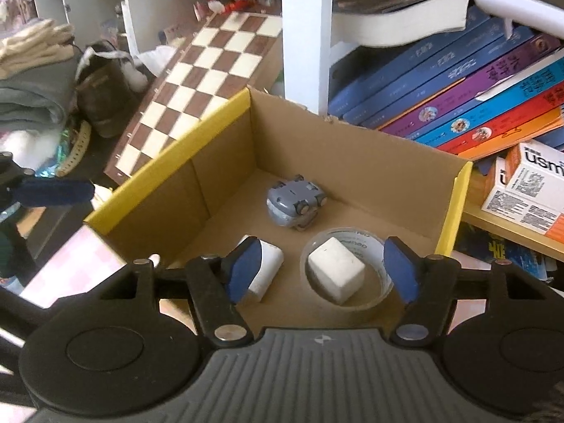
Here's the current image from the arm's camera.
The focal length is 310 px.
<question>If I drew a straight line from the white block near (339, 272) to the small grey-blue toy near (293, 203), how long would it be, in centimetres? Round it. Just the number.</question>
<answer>8</answer>
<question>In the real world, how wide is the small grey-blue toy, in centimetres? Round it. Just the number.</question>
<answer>5</answer>
